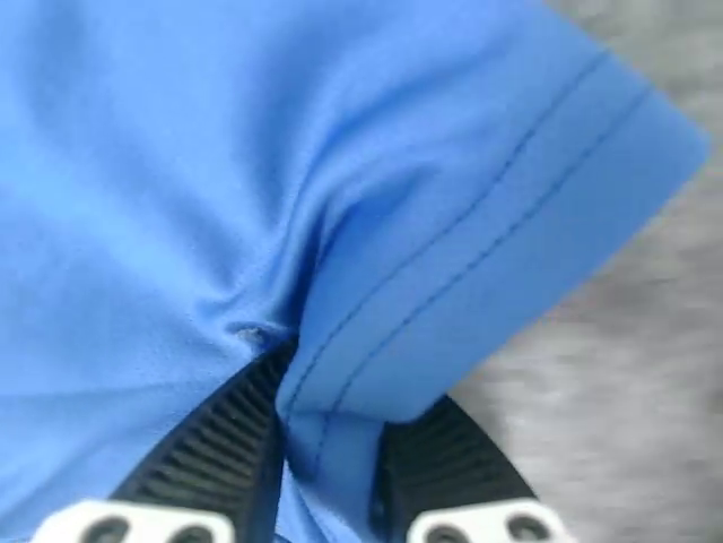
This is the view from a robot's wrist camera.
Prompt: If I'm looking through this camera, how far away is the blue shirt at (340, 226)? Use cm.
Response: around 11.1 centimetres

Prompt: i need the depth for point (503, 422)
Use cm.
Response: around 14.0 centimetres

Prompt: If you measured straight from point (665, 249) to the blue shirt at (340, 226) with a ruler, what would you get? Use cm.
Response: around 7.5 centimetres

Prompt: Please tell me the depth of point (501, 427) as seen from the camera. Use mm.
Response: around 140 millimetres

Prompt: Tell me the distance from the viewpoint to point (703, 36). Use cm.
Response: around 9.9 centimetres

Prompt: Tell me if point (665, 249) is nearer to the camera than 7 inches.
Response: yes

